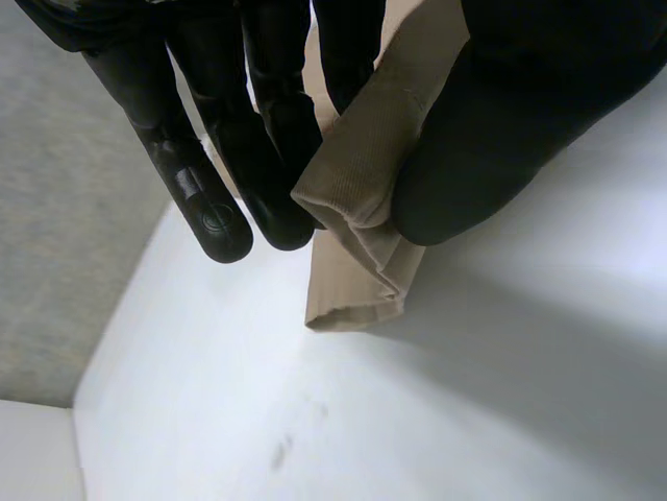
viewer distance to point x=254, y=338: 44.5 centimetres
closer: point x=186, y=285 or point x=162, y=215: point x=186, y=285
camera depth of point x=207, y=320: 51.4 centimetres
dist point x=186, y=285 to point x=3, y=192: 32.9 centimetres
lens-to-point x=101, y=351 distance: 71.1 centimetres
